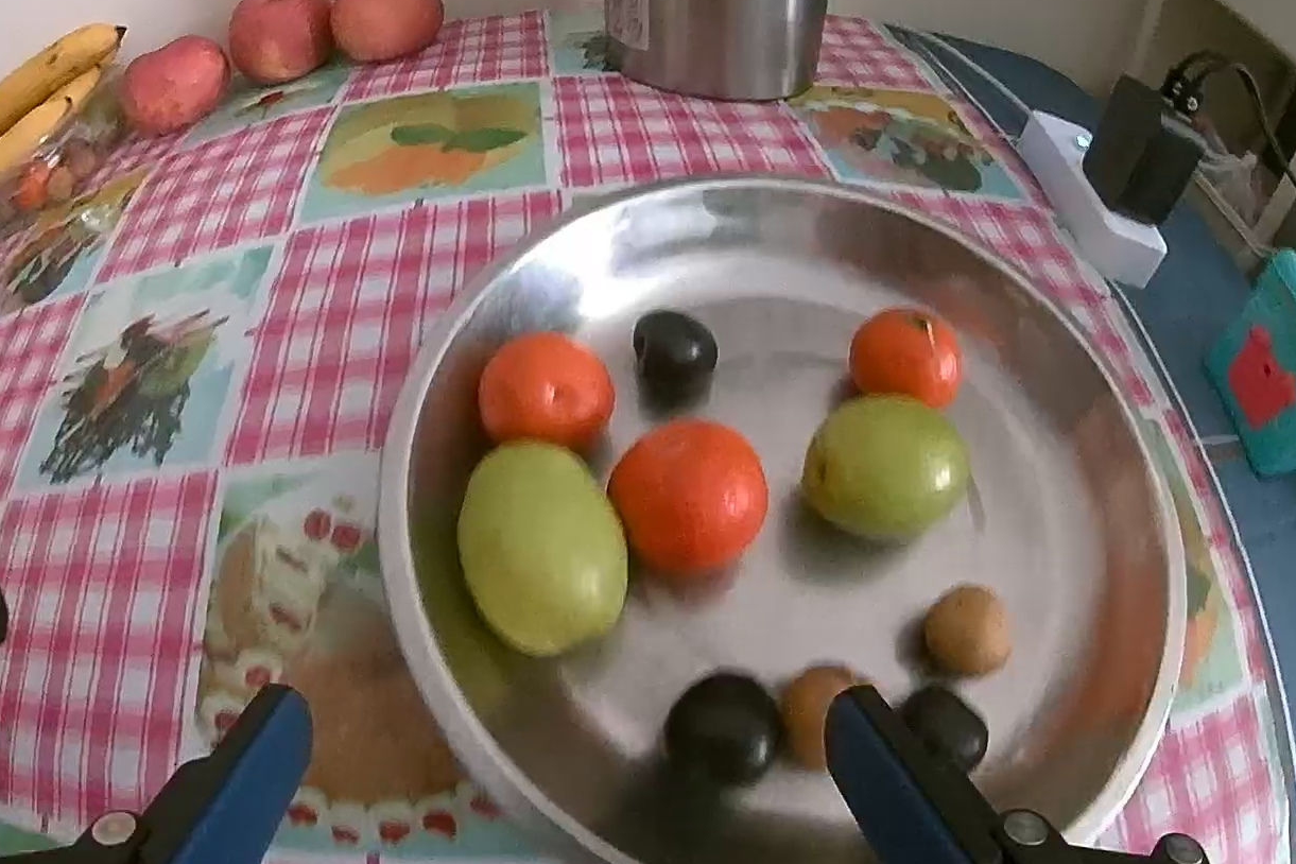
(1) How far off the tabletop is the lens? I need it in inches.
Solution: 6.5 in.
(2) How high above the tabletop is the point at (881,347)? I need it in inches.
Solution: 1.0 in.
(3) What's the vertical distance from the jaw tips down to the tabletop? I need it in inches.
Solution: 1.3 in.
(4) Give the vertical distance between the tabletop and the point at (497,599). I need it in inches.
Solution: 1.1 in.
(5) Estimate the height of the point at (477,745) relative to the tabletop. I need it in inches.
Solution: 1.3 in.
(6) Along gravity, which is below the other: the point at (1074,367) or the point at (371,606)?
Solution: The point at (371,606).
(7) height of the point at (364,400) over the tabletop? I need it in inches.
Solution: 0.0 in.
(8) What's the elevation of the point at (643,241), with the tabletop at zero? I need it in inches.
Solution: 0.8 in.
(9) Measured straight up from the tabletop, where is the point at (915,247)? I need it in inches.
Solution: 0.9 in.
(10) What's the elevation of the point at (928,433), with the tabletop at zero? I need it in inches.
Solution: 1.3 in.
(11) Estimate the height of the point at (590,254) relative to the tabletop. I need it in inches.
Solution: 0.9 in.
